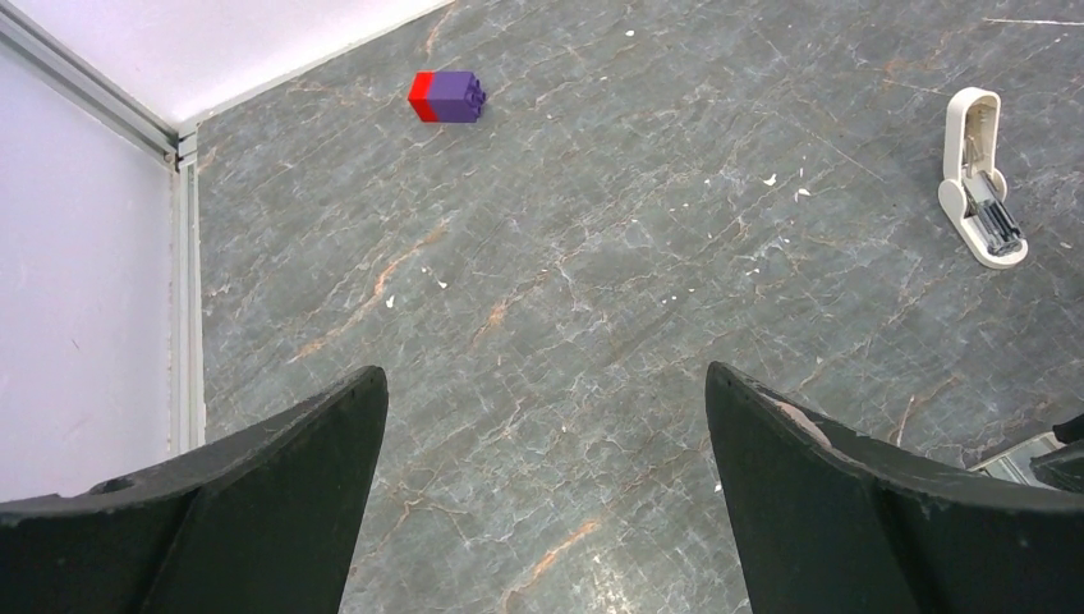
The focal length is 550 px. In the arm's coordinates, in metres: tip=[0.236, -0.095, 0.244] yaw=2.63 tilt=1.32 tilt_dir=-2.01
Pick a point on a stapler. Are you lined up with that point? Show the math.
Stapler: at (973, 191)
Where the gripper would land if it went straight down: (640, 482)
Gap right in the image ≈ 0.229 m
Gap up in the image ≈ 0.168 m
Image right, in the arm's axes = (cos(yaw), sin(yaw)) = (cos(2.63), sin(2.63)) = (-0.872, 0.490)
Image up, in the arm's axes = (-sin(yaw), cos(yaw)) = (-0.490, -0.872)
Move = gap right × image right + gap up × image up = 0.229 × (-0.872, 0.490) + 0.168 × (-0.490, -0.872) = (-0.282, -0.034) m
Target = tip + move = (0.236, -0.095) + (-0.282, -0.034) = (-0.046, -0.129) m
Distance to move = √((-0.282)² + (-0.034)²) = 0.284 m
Lined up (within 0.02 m)? 0.284 ≥ 0.02, so no
